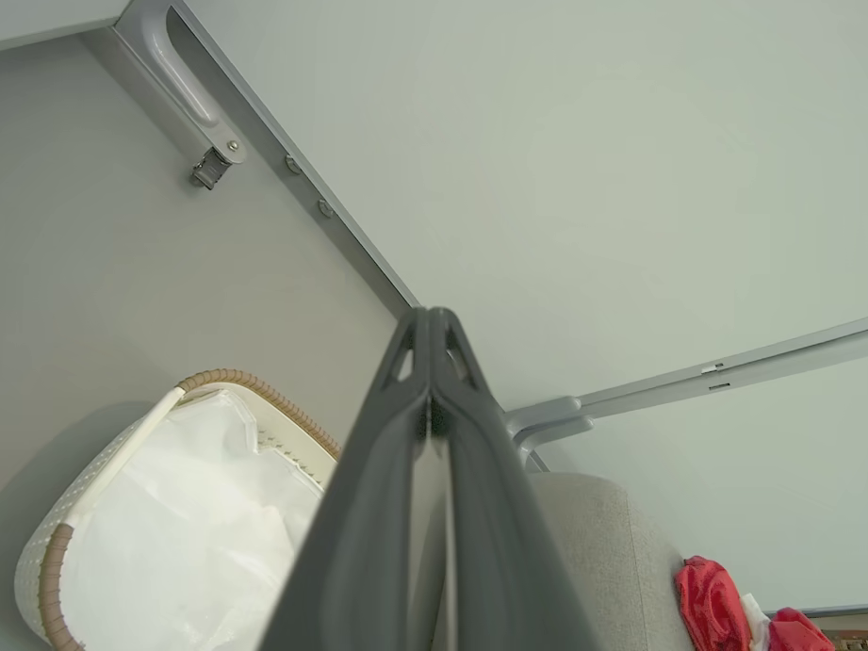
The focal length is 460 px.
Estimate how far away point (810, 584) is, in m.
1.173
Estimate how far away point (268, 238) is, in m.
0.737
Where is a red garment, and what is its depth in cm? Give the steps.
Location: (710, 602)
Edges: (683, 616), (739, 597)
Apparent span = √((739 - 683)² + (616 - 597)²) = 59 px
Actual span ≈ 7.5 cm
Depth = focal length · actual span / apparent span = 460 · 7.5 / 59 = 58.5 cm
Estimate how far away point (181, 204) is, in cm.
62.3
